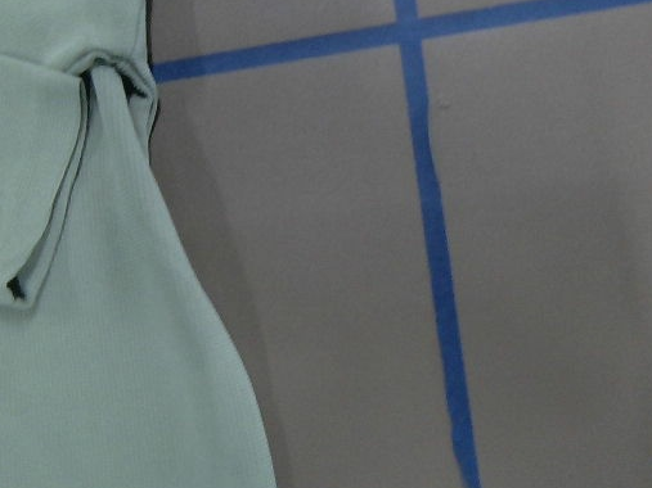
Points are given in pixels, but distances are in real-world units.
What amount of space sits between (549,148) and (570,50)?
0.147ft

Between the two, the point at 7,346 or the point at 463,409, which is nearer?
the point at 463,409

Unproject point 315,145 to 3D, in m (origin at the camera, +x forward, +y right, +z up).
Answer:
(0.276, -0.005, 0.046)

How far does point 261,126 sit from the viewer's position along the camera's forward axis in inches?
11.00

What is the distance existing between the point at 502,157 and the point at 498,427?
119mm

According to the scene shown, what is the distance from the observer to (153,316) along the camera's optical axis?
0.281 m

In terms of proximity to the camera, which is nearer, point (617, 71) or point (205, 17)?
point (617, 71)

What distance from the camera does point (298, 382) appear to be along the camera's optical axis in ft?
0.894

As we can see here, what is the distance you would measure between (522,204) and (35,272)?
0.760 ft

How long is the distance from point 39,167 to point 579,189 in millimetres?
255

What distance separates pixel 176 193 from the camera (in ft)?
0.930

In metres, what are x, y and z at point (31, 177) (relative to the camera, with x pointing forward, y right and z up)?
(0.291, -0.145, 0.033)

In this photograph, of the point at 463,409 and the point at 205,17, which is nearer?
the point at 463,409

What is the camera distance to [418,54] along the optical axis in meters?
0.272

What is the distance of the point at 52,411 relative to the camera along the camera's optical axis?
28.0cm

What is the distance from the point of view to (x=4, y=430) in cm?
28.2

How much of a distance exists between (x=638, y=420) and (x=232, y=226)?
0.649 ft

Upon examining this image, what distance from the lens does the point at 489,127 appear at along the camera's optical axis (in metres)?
0.267

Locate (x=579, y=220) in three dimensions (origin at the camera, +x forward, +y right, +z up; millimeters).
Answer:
(261, 111, 10)

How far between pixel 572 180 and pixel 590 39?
6.4cm

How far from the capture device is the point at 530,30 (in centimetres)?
26.7
